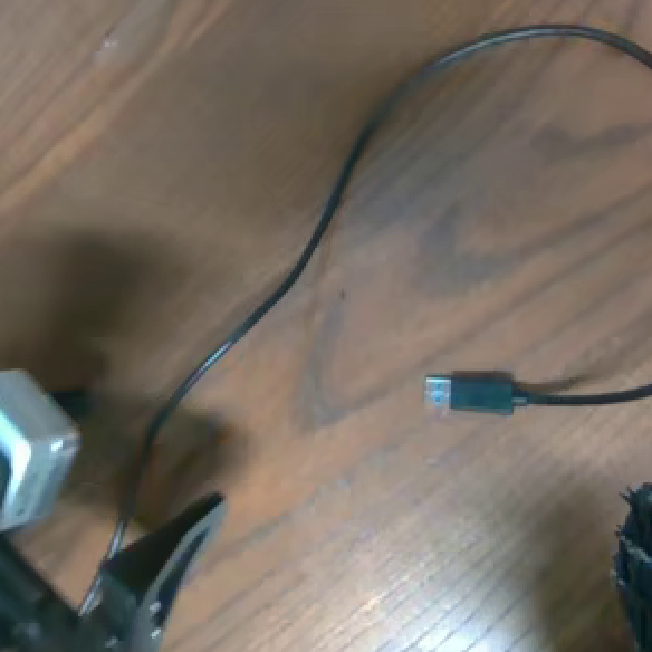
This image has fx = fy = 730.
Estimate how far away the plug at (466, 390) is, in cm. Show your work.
Physical size ~ 4.6 cm
Edges: (424, 386), (529, 396)
Size in pixels = sqrt((529 - 424)**2 + (396 - 386)**2) = 105 px
Distance = focal length * physical size / size in pixels = 730 * 4.6 / 105 = 32.0 cm
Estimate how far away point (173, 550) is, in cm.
28.4
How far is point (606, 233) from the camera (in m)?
0.322
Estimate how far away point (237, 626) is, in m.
0.360
